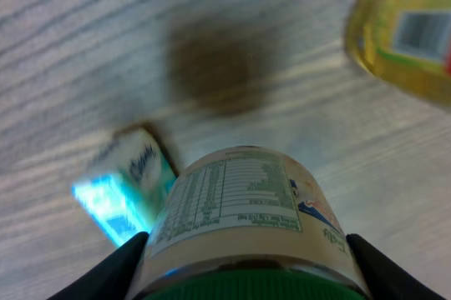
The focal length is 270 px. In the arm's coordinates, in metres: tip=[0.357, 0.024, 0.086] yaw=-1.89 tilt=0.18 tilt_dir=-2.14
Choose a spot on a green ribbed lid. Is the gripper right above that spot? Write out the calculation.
Green ribbed lid: pixel (255, 284)
Spot straight below the gripper: (232, 139)
Gap right in the picture ≈ -0.004 m
Gap up in the picture ≈ 0.023 m (measured in the arm's xy plane; from this camera angle, the point appears below the landing spot)
Picture right, in the arm's axes = (cos(yaw), sin(yaw)) = (cos(-1.89), sin(-1.89)) = (-0.314, -0.949)
Picture up, in the arm's axes = (-sin(yaw), cos(yaw)) = (0.949, -0.314)
Move = gap right × picture right + gap up × picture up = -0.004 × (-0.314, -0.949) + 0.023 × (0.949, -0.314) = (0.023, -0.003) m
Target = tip + move = (0.357, 0.024) + (0.023, -0.003) = (0.380, 0.021) m
Distance to move = √(0.023² + (-0.003)²) = 0.023 m
Lined up (within 0.02 m)? 0.023 ≥ 0.02, so no
